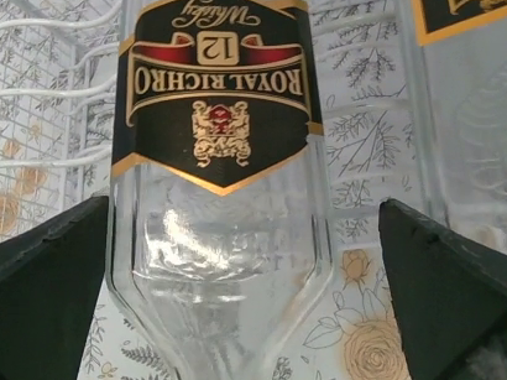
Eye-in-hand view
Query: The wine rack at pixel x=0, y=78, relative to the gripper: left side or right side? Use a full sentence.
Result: Relative to the end effector, the wine rack at pixel x=0, y=78 falls on the left.
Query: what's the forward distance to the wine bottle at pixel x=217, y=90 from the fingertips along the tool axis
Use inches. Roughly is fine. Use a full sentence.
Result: To be level with the wine bottle at pixel x=217, y=90, the gripper must still advance 1 in.
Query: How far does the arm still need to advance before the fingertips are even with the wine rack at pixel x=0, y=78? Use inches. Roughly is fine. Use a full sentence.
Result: Ignoring sideways offset, the wine rack at pixel x=0, y=78 is ahead of the fingertips along the tool axis by 10 in.
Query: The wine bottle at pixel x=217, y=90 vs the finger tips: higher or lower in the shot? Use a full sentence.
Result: In the shot, the wine bottle at pixel x=217, y=90 appears higher than the finger tips.
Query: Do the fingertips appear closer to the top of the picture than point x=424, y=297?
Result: Yes.
